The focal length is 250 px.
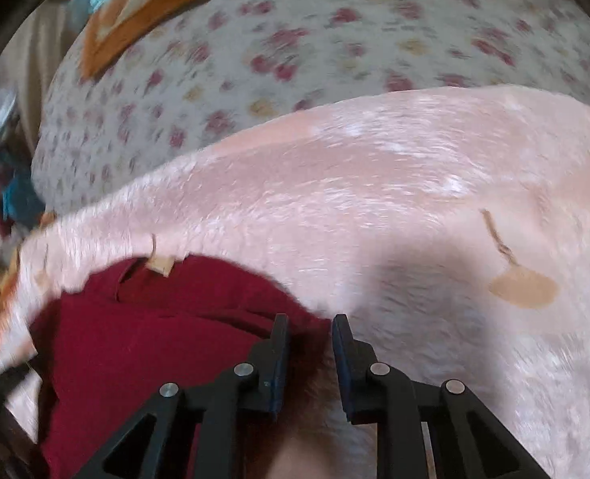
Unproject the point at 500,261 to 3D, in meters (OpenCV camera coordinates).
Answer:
(0.154, 0.013, 0.139)

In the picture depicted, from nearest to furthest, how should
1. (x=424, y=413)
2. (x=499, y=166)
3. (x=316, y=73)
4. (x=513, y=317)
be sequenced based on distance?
(x=424, y=413) < (x=513, y=317) < (x=499, y=166) < (x=316, y=73)

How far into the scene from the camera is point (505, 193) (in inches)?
6.34

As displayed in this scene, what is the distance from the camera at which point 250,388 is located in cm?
6.9

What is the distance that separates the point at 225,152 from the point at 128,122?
223 mm

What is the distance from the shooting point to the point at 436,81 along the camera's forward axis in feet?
0.596

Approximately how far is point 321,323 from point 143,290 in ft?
0.597

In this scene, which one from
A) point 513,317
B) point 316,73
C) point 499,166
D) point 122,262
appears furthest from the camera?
point 122,262

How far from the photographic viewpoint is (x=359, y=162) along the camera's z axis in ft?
0.653

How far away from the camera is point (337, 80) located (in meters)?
0.209

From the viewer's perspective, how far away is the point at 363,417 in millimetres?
61

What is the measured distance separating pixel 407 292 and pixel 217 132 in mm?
250

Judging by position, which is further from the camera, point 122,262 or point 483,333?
point 122,262

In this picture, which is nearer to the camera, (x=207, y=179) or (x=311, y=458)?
(x=311, y=458)

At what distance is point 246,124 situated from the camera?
0.799 ft

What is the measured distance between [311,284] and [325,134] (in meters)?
0.123

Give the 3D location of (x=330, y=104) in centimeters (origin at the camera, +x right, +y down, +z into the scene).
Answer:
(3.0, -12.1, 19.5)

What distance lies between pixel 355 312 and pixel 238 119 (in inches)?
8.93

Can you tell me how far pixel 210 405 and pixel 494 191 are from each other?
9.86 inches

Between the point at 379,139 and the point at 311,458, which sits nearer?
the point at 311,458

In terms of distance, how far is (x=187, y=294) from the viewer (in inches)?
7.32

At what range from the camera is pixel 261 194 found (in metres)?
0.238

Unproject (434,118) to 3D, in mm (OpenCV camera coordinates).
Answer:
(120, -109, 174)
